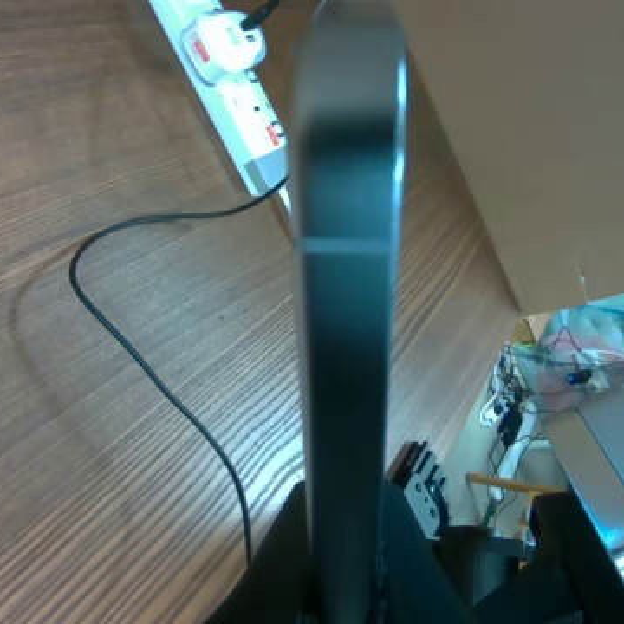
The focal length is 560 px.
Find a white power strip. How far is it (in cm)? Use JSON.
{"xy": [234, 101], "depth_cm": 49.1}
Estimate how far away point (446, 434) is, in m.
0.69
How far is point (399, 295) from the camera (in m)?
0.67
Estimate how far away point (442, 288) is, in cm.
74.8
